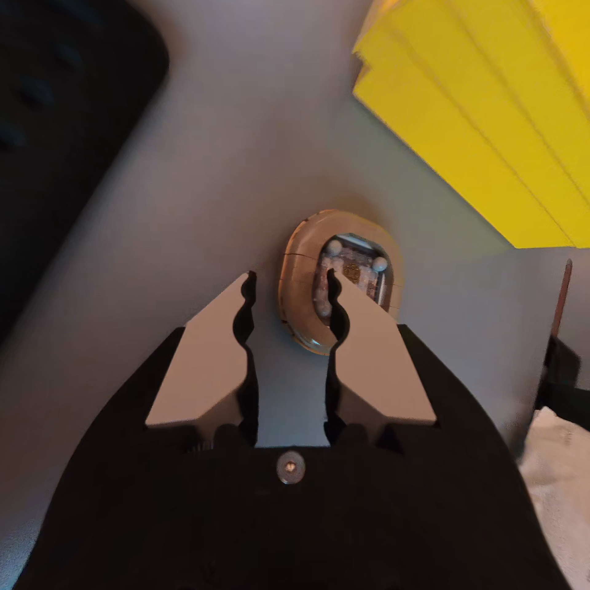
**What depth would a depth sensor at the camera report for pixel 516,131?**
Around 168 mm

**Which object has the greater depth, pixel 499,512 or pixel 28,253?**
Pixel 28,253

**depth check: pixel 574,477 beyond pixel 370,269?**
Yes

